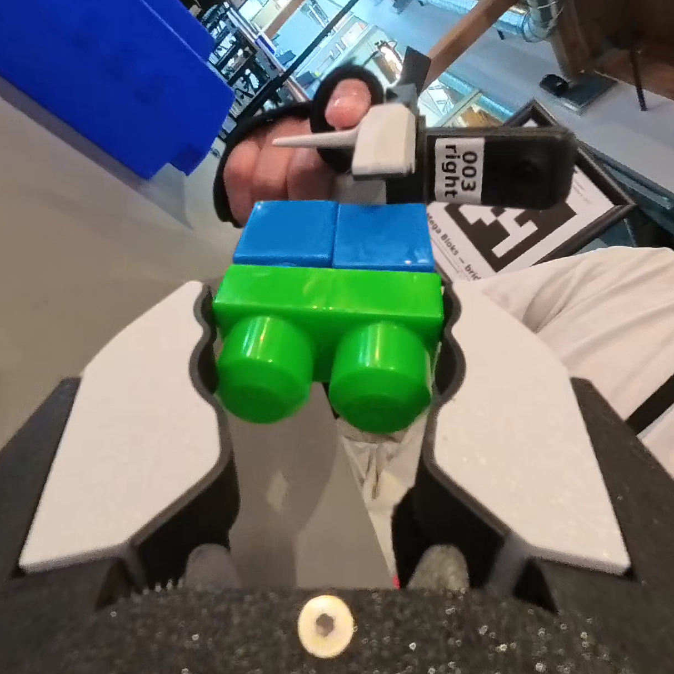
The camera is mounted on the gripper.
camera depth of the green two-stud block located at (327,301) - 0.12 m
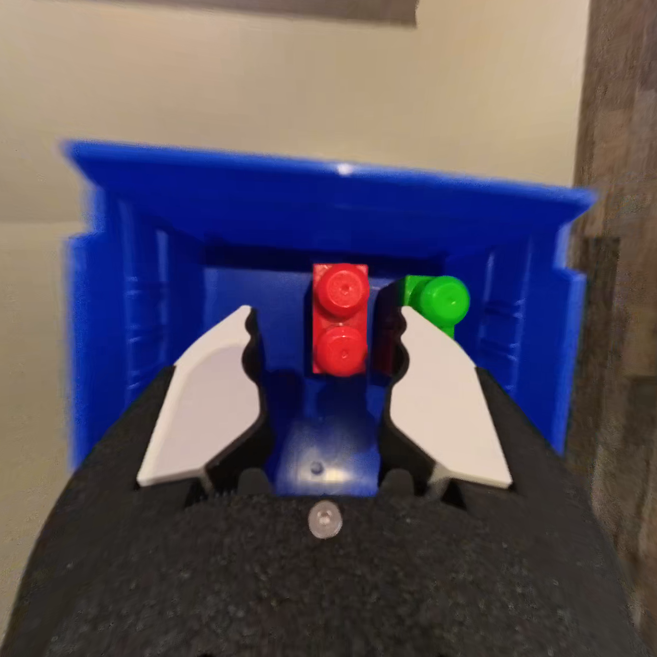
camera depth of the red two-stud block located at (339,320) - 0.15 m
